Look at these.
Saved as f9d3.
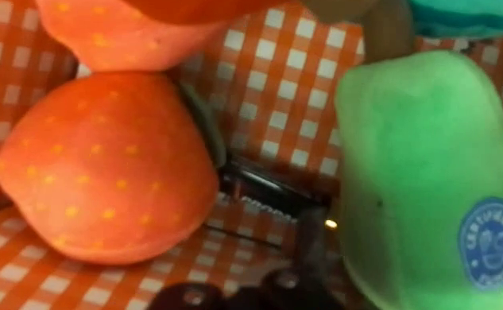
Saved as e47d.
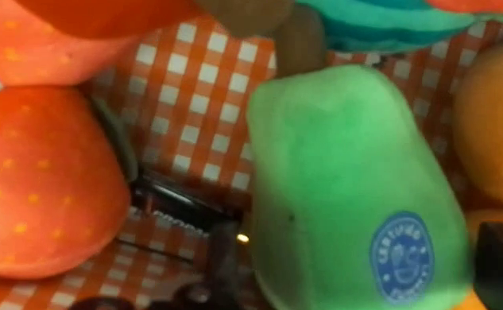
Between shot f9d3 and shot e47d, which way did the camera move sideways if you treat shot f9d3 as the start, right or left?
right

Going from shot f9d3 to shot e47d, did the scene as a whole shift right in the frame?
no

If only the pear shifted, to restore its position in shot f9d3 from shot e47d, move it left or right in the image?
right

